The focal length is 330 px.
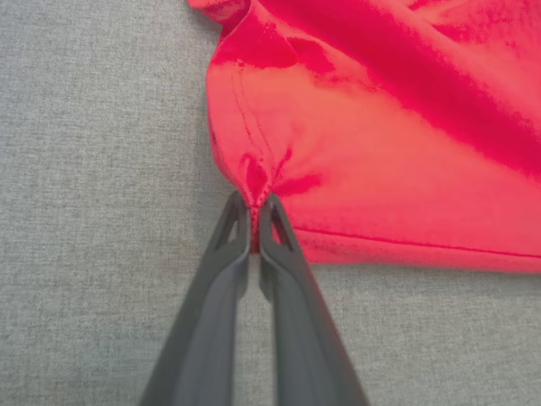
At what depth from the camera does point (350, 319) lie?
154 mm

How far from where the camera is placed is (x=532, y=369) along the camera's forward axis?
0.17 metres

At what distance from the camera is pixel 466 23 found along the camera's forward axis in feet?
0.75

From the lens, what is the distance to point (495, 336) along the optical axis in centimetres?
17.1

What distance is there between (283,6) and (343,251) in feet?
0.48

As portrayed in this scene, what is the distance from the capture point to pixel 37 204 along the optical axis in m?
0.13

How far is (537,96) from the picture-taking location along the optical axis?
229 millimetres

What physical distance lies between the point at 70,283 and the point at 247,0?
0.17 meters

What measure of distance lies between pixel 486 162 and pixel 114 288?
0.21 m

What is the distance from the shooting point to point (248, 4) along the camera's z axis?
0.586ft

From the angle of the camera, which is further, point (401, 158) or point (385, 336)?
point (401, 158)

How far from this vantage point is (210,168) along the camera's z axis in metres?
0.15

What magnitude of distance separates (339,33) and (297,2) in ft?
0.10

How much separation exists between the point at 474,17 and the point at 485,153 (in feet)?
0.36

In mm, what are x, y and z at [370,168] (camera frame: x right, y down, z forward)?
(52, -18, 173)

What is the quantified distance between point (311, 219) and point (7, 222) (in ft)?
0.44

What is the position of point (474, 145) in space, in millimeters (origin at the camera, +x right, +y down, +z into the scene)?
(120, -34, 197)

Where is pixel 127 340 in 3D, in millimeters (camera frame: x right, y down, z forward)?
(-57, 55, 128)

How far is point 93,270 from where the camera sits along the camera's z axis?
131 mm

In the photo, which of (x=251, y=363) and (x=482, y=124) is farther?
(x=482, y=124)

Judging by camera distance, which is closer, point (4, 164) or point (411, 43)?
point (4, 164)
